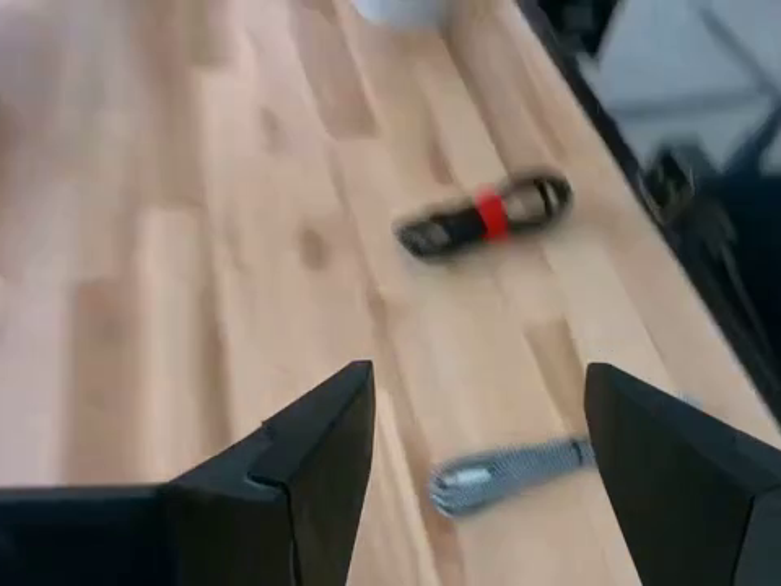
What is the depth value of the red strap seen at <492, 204>? -> 35.6 centimeters.
Verify: TCP axis passes within 3.5 centimeters of the red strap seen at <492, 204>. Answer yes or no. -> Yes.
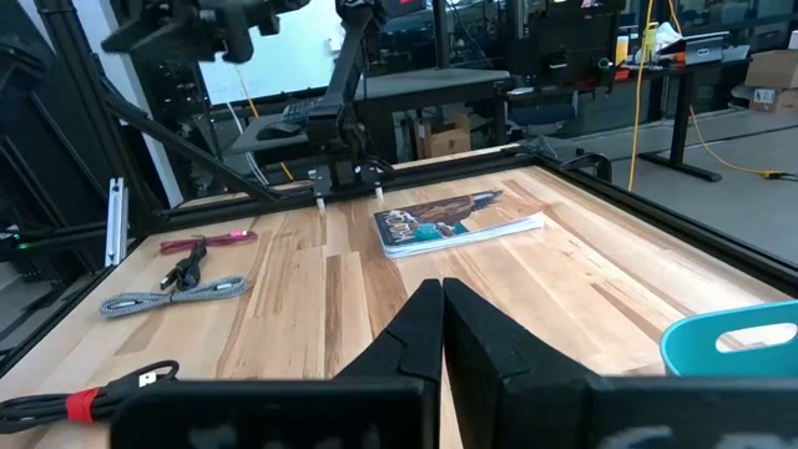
What is the depth value of the red strap? -> 30.6 centimeters.
